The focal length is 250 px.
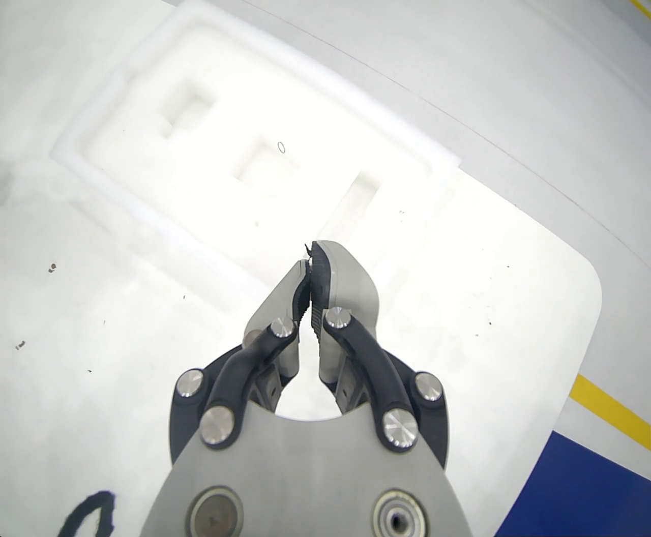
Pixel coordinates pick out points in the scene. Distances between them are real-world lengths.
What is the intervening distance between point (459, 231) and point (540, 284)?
118 mm

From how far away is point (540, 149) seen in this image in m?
0.666

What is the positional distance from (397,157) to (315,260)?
17.2cm

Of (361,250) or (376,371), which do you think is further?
(361,250)

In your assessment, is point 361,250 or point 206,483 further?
point 361,250

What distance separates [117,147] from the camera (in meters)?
0.204

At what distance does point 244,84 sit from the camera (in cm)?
22.4

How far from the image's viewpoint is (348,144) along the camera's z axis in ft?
0.745

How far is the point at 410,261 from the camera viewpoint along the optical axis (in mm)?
257

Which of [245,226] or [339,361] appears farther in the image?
[245,226]

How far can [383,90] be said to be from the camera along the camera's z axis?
0.638m

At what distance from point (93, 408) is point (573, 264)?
0.547m

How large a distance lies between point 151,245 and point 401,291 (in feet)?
0.841

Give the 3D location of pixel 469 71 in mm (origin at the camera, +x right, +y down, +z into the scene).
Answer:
(444, -558, 667)

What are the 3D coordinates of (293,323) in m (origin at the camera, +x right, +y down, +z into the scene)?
(-0.009, 0.023, 0.087)

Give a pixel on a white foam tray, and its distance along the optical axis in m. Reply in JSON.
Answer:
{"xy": [117, 76], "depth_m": 0.210}

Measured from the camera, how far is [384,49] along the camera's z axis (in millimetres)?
656

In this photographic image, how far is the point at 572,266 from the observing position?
27.3cm
